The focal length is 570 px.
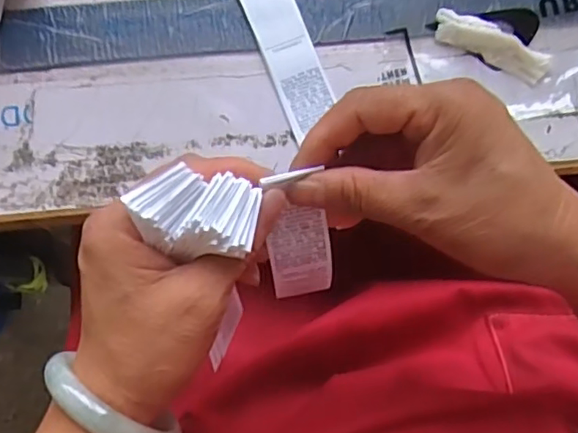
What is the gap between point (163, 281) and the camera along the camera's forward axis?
0.768ft

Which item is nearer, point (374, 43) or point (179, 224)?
point (179, 224)

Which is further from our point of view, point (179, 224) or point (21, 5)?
point (21, 5)

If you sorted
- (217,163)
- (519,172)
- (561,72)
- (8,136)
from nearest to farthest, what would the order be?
1. (519,172)
2. (217,163)
3. (8,136)
4. (561,72)

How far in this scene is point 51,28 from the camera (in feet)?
1.120

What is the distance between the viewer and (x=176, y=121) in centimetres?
34.0

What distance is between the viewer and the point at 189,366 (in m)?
0.236

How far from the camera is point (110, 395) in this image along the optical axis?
23.4 centimetres

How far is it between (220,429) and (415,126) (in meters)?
0.208

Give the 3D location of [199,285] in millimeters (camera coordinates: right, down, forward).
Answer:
(-37, 29, 234)

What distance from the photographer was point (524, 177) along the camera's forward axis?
0.751ft

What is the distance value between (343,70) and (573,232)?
17.7 centimetres

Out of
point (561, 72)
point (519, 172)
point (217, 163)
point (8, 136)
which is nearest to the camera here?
point (519, 172)

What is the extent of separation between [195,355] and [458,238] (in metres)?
0.119

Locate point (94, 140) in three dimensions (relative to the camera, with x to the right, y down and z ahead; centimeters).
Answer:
(-11.6, -4.5, 33.5)

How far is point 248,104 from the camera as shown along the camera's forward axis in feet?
1.132

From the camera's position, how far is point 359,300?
0.367 meters

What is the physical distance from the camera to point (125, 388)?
233mm

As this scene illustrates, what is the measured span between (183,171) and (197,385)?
15.4 cm

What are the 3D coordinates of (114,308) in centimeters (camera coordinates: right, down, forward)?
(-7.2, 3.8, 23.2)

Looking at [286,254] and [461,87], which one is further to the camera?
[286,254]

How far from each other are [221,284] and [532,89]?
245 millimetres
